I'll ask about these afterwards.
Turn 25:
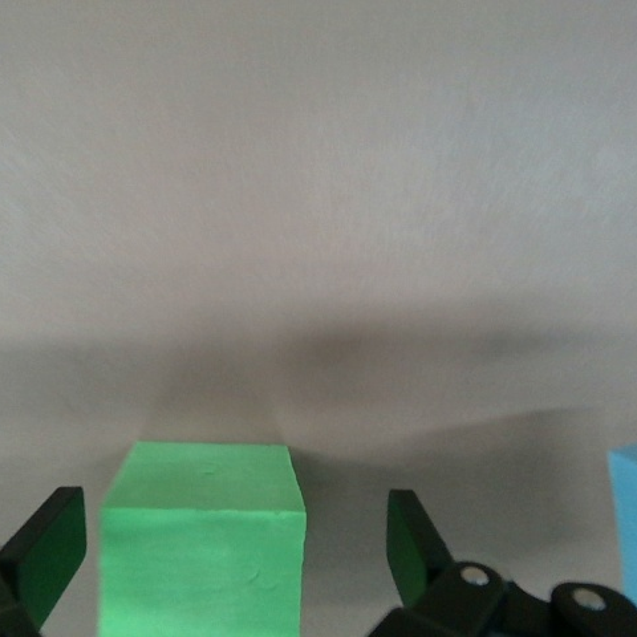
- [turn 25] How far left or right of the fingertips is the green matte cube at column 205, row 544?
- Left 0.007 m.
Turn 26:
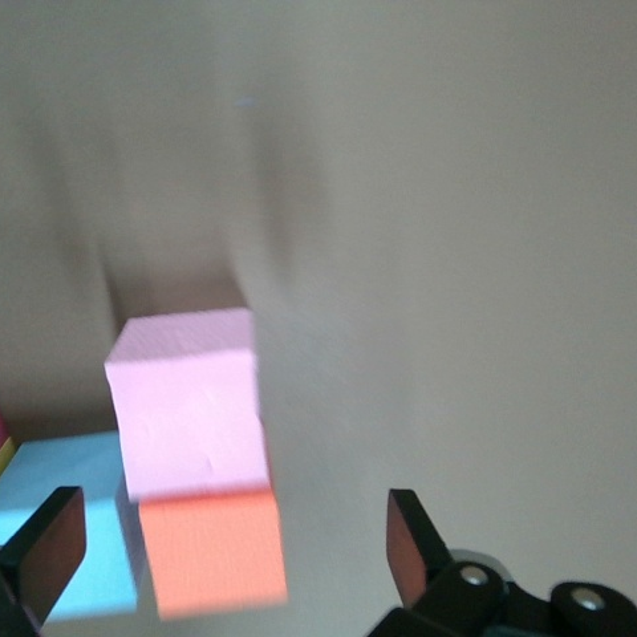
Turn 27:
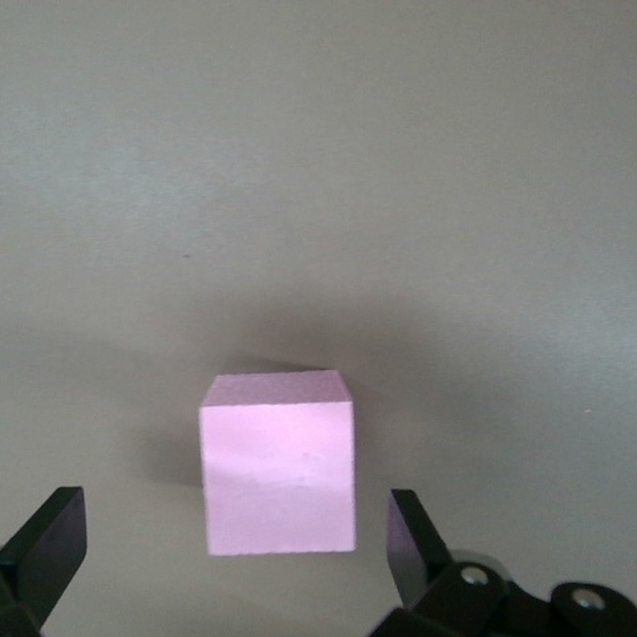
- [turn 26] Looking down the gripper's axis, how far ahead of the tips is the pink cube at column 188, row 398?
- Approx. 0.030 m.
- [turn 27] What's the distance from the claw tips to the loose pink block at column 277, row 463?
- Approx. 0.043 m.
